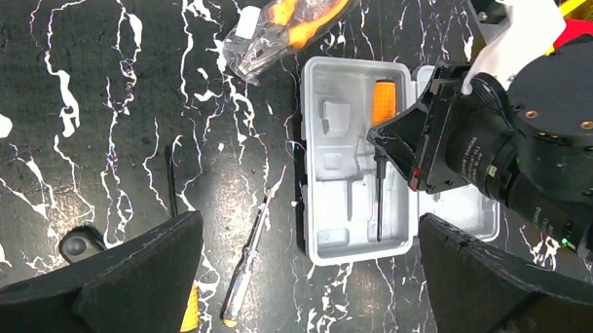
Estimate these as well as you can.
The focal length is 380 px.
> How much lateral travel brings the tool tip in line with the screwdriver at pixel <384, 104>?
A. right: 7 cm
B. left: 7 cm
A
> In a straight line, how far is the grey plastic case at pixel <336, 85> from the fingertips?
A. 14 cm
B. 26 cm
B
> Please estimate how far the screwdriver at pixel <384, 104> lies ahead of the gripper tips along its pointing axis.
A. 22 cm
B. 10 cm
C. 47 cm
D. 5 cm
A
